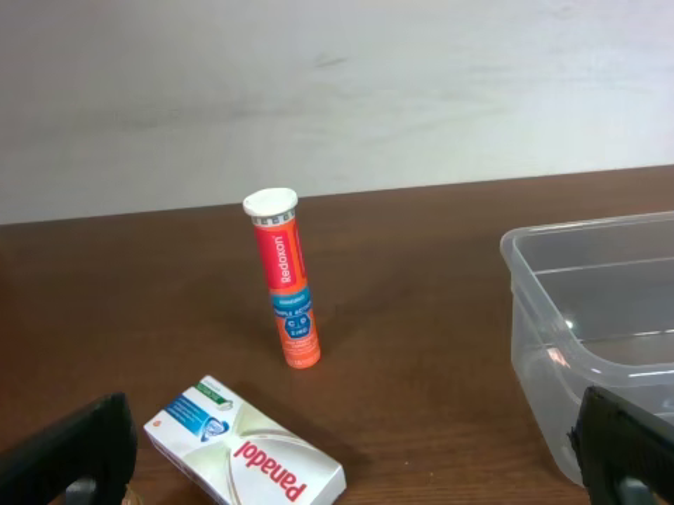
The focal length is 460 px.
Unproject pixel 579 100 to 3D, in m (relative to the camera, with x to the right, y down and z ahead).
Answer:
(0.300, -0.189, 0.549)

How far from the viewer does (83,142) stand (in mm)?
610

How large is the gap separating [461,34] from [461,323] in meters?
0.350

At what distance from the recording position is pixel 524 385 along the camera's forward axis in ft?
0.976

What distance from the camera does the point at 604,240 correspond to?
0.286m

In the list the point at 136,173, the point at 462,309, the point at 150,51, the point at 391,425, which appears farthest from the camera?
the point at 136,173

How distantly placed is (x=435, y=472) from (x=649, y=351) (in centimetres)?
18.2

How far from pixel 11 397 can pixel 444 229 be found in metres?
0.422

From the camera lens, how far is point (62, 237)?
2.010ft

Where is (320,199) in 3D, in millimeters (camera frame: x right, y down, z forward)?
(-21, -71, 617)

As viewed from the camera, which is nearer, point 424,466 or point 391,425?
point 424,466

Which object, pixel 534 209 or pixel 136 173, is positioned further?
pixel 136 173

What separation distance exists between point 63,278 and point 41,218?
0.701 feet

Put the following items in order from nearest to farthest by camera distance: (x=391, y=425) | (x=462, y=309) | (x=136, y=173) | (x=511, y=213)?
(x=391, y=425)
(x=462, y=309)
(x=511, y=213)
(x=136, y=173)

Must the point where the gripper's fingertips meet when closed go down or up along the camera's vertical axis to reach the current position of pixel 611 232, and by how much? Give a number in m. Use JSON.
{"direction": "up", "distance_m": 0.047}

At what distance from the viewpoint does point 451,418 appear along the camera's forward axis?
289 mm

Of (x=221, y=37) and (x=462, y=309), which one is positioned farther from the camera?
(x=221, y=37)

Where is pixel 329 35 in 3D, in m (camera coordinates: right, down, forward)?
(-0.009, -0.253, 0.531)

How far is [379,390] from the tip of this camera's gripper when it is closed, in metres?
0.232

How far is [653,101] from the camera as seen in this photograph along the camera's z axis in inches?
21.43

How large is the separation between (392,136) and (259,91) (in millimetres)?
175

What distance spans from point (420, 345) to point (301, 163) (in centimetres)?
34.0

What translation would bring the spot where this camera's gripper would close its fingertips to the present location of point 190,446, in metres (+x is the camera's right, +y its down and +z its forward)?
(-0.088, 0.078, 0.170)

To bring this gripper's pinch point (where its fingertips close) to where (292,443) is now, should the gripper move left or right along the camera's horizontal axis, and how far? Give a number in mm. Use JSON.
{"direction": "left", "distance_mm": 28}

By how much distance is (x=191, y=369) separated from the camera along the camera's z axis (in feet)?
1.183

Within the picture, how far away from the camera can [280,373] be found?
1.131 feet

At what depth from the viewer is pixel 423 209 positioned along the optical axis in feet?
1.820
